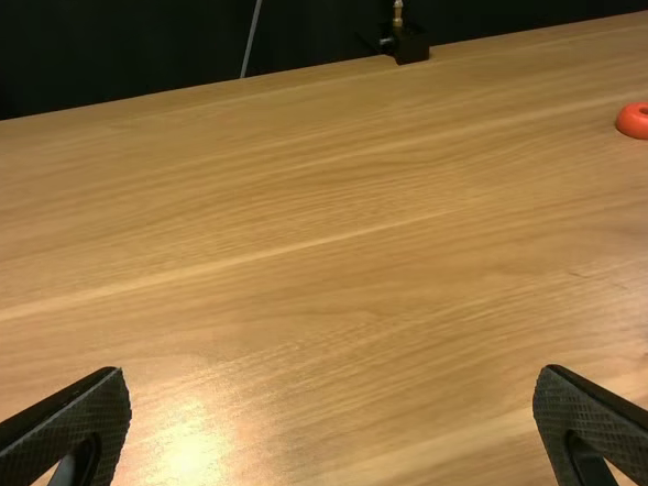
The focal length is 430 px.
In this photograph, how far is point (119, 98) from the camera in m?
0.637

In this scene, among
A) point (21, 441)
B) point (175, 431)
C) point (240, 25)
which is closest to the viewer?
point (21, 441)

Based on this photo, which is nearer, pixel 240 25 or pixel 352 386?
pixel 352 386

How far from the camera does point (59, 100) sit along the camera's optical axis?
0.621m

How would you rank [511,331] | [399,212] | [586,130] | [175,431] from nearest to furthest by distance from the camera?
[175,431], [511,331], [399,212], [586,130]

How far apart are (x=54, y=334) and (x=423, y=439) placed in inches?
9.21

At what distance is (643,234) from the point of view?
0.298 m

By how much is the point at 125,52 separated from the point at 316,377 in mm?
571

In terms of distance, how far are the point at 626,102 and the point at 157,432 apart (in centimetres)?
52.1

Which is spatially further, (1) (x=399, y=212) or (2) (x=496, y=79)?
(2) (x=496, y=79)

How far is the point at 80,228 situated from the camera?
35.7cm

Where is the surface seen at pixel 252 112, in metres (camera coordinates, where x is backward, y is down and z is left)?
(-0.493, -0.150, 0.082)

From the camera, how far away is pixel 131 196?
386mm

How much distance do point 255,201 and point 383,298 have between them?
0.148m

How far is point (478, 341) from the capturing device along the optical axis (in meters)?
0.246

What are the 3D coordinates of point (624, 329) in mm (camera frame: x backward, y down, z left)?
(-244, 50, -172)

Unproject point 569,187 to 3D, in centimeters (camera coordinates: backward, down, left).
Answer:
(-34.5, -4.5, -19.9)

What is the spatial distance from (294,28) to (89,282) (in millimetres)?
523

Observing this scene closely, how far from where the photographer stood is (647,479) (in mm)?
57

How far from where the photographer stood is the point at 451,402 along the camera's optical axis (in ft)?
0.722

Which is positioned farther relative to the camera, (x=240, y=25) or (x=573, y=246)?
(x=240, y=25)

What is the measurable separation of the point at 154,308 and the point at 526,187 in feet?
0.981

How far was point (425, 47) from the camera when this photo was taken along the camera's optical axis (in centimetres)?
56.3
